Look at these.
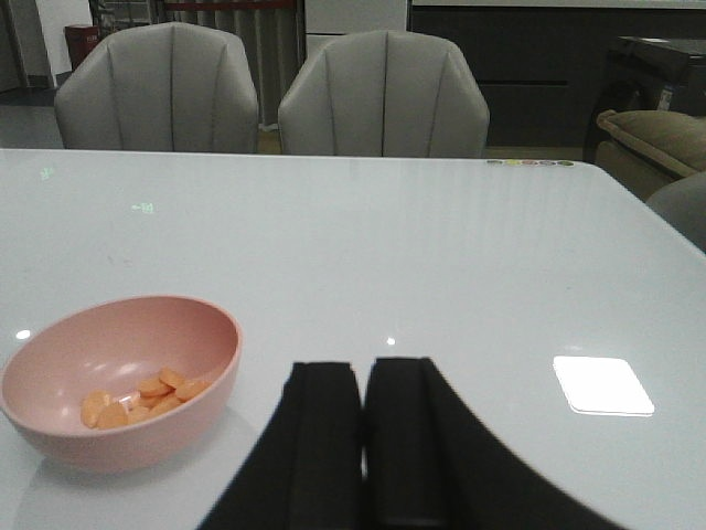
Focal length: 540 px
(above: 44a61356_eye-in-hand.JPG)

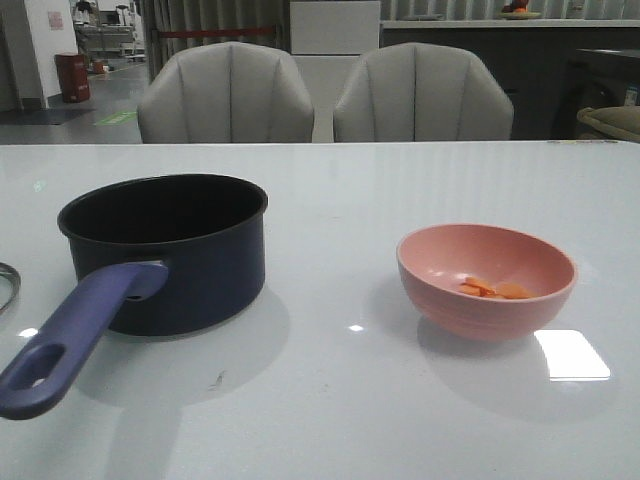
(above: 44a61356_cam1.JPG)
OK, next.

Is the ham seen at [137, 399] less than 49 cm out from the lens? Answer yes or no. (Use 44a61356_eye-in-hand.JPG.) yes
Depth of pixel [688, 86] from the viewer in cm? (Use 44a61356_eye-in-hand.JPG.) Estimated at 157.4 cm.
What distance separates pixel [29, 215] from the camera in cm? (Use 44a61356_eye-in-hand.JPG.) I'd estimate 66.7 cm.
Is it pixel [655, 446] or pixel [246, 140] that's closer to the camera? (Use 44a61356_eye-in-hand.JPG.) Pretty sure it's pixel [655, 446].
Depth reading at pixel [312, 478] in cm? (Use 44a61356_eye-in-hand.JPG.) Pixel [312, 478] sits about 7.6 cm away.
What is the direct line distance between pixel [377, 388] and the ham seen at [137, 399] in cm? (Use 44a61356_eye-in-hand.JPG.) 31.6 cm or so.
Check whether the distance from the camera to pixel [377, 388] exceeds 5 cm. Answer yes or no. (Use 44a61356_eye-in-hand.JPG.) yes
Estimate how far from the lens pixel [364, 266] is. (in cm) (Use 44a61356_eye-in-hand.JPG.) Roughly 56.0 cm.
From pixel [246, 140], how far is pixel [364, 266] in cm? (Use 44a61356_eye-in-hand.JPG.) 81.3 cm
